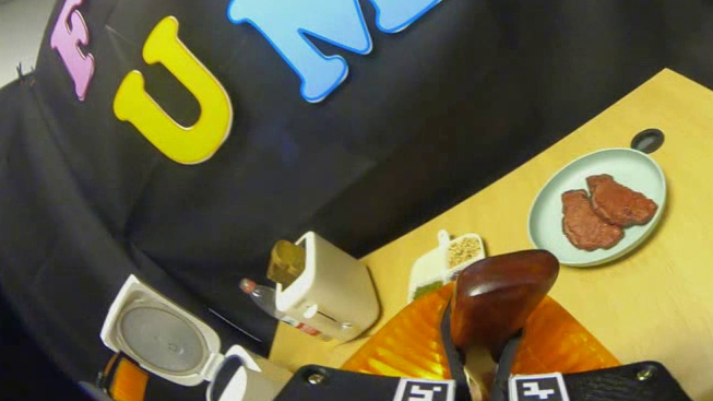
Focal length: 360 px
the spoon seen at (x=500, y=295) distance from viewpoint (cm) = 8.3
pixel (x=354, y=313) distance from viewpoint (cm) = 60.1
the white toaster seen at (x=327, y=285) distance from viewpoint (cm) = 58.9
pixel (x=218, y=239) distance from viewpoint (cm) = 90.0
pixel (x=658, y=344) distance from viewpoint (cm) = 21.9
